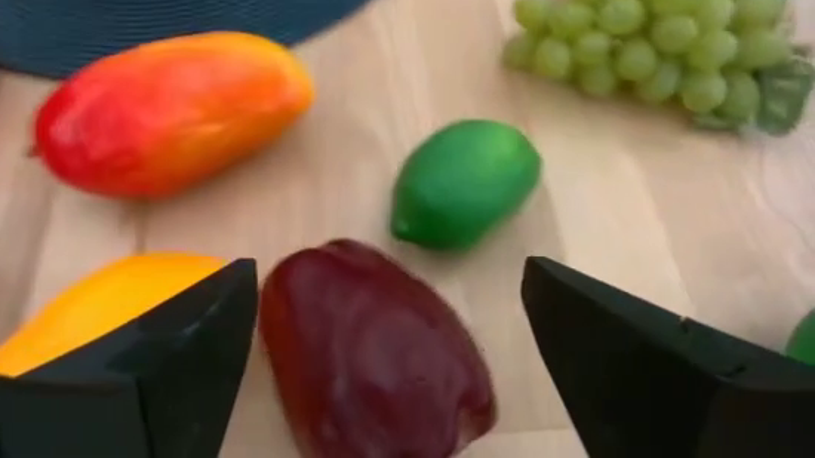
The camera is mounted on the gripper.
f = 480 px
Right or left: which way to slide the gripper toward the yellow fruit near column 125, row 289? To line up with the yellow fruit near column 125, row 289, the gripper must shift left.
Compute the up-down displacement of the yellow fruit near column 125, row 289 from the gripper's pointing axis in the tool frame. Aligning the fingers with the yellow fruit near column 125, row 289, as seen in the wrist camera, takes a vertical move of 2.9cm down.
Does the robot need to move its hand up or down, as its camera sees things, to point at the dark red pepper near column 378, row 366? From the wrist cam's viewpoint, getting the tool on the dark red pepper near column 378, row 366 means going down.
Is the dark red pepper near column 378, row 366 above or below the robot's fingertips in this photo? In the photo, the dark red pepper near column 378, row 366 is below the robot's fingertips.
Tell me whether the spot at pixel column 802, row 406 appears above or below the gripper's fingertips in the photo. The spot at pixel column 802, row 406 appears below the gripper's fingertips in the photo.
